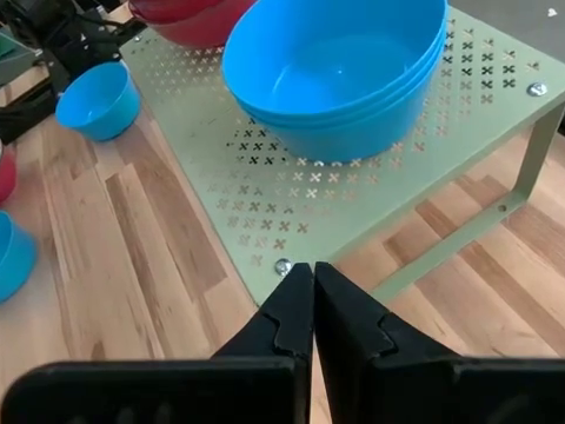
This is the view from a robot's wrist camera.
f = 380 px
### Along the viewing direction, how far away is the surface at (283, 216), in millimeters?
About 224 mm.

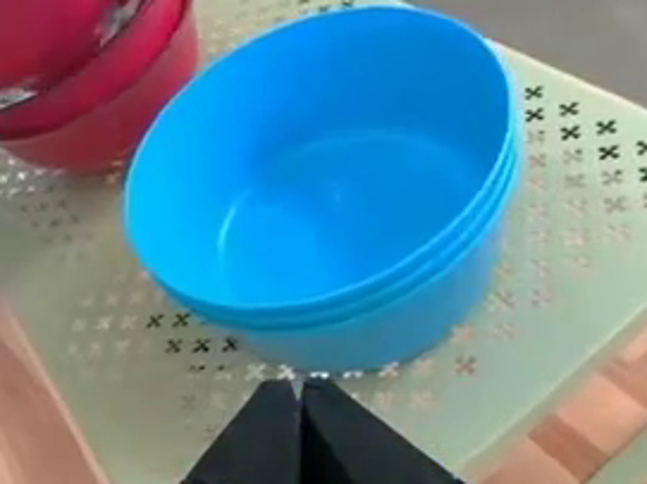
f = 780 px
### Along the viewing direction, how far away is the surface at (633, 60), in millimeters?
About 1598 mm.

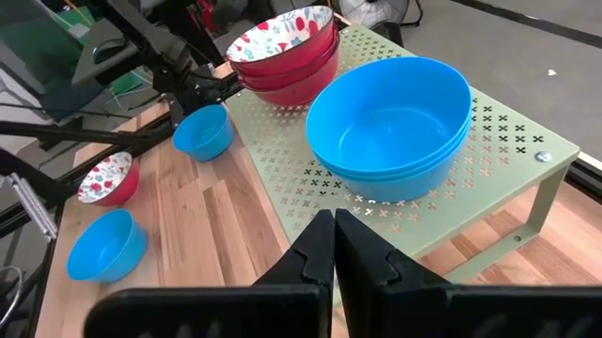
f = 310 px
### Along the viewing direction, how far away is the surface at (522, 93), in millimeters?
About 1397 mm.

